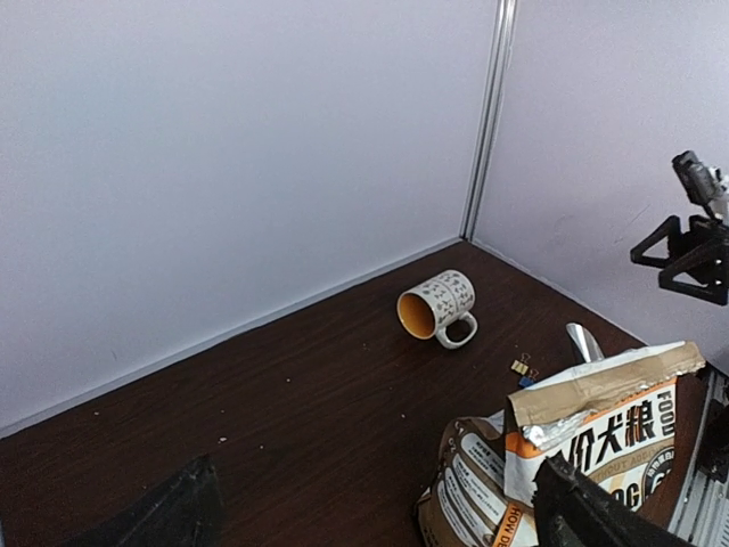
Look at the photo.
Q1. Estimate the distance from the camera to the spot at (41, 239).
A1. The spot at (41, 239) sits about 363 millimetres away.

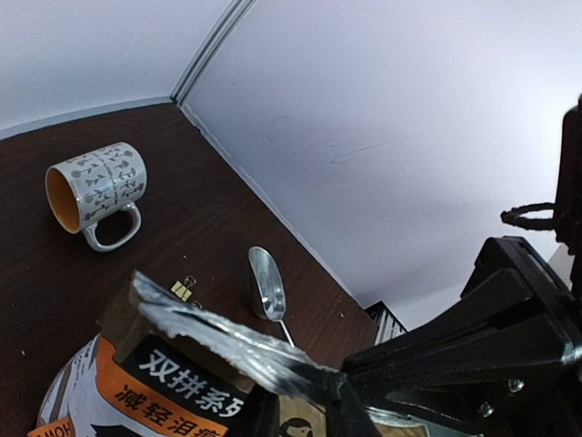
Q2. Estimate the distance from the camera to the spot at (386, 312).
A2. The spot at (386, 312) sits about 711 millimetres away.

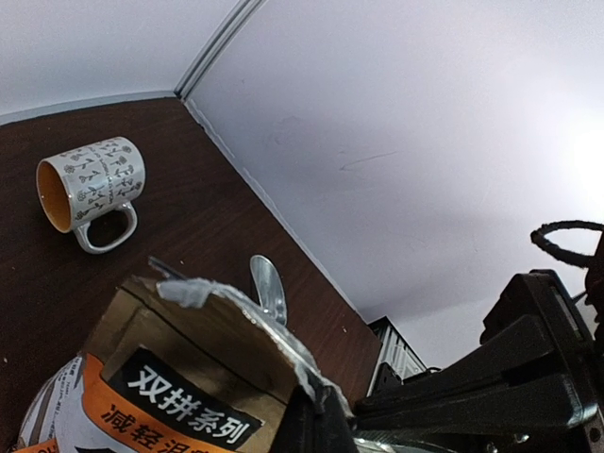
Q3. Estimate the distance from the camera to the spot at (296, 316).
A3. The spot at (296, 316) sits about 521 millimetres away.

